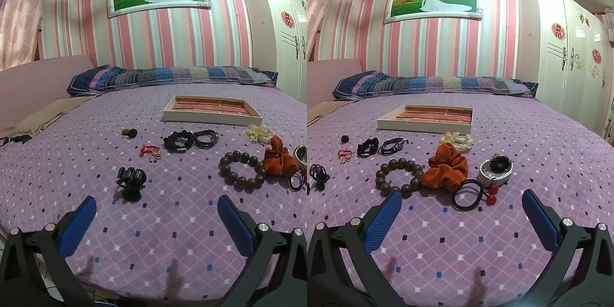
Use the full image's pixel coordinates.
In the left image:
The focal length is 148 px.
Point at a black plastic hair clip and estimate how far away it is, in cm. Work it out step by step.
Position in the image: (131, 182)
Edges: (116, 181), (144, 186)
Span in pixels = √((144 − 116)² + (186 − 181)²) = 28 px
True span ≈ 4.6 cm
Depth = focal length × true span / span in pixels = 148 × 4.6 / 28 = 24.3 cm
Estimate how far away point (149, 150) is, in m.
0.332
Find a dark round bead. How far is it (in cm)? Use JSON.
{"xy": [130, 132], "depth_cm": 39.0}
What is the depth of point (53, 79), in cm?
108.8
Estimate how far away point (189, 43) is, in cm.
148.1
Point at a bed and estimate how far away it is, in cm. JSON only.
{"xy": [156, 235], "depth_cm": 18.5}
